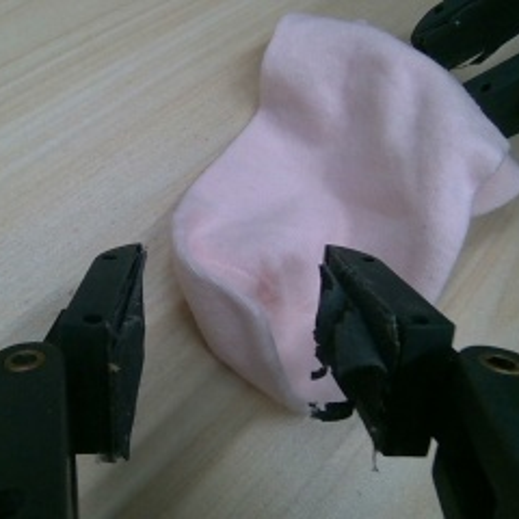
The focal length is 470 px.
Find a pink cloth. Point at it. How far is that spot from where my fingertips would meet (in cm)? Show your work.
Where the fingertips would meet: pixel (232, 290), depth ≈ 11.4 cm
Pink cloth: pixel (366, 163), depth ≈ 14.5 cm
Ahead = object depth − fingertip depth = 14.5 − 11.4 = 3.1 cm
Right of the fingertips ≈ 4.4 cm
Down from the fingertips ≈ -3.7 cm
Distance = √(ahead² + right² + down²) = √(3.1² + 4.4² + (-3.7)²) = 6.5 cm
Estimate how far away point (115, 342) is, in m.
0.073
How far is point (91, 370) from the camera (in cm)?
7.2
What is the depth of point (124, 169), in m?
0.143
